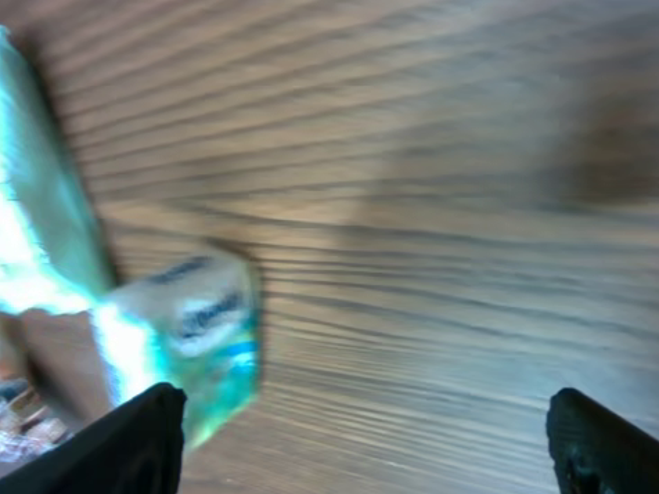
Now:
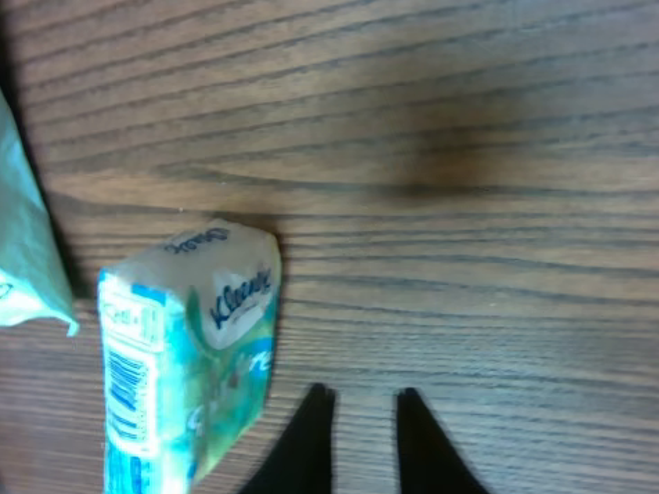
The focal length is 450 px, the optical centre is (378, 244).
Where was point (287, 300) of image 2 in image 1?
[265, 312]
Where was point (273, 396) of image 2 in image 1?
[265, 384]
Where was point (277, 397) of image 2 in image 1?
[268, 386]
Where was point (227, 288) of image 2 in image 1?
[195, 311]
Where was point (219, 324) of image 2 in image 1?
[187, 339]
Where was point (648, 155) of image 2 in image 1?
[554, 214]
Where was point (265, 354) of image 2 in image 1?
[245, 355]
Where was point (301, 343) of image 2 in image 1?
[280, 346]
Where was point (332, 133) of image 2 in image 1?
[288, 180]
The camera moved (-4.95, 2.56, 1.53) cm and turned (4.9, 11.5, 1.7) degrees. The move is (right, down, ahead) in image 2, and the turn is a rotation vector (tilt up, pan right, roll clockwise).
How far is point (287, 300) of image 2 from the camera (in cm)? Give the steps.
In image 1: (265, 312)
Lens distortion: small
Without the rotation = (265, 312) rotated by (-4.9, -11.5, -1.7) degrees = (162, 364)
Disparity in x = 162 − 287 = -125 px
Pixels from centre = 162 − 378 = -216 px
Depth = (focal length × move right − pixels from centre × move ahead) ÷ disparity = (450 × (-4.95) − (-216) × 1.53) ÷ (-125) = (-2227.5 − (-330.48)) ÷ (-125) = -1897.02 ÷ (-125) = 15.2 cm
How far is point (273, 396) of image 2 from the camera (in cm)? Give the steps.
In image 1: (265, 384)
Lens distortion: small
Without the rotation = (265, 384) rotated by (-4.9, -11.5, -1.7) degrees = (162, 445)
Disparity in x = 162 − 273 = -111 px
Pixels from centre = 162 − 378 = -216 px
Depth = (focal length × move right − pixels from centre × move ahead) ÷ disparity = (450 × (-4.95) − (-216) × 1.53) ÷ (-111) = (-2227.5 − (-330.48)) ÷ (-111) = -1897.02 ÷ (-111) = 17.1 cm
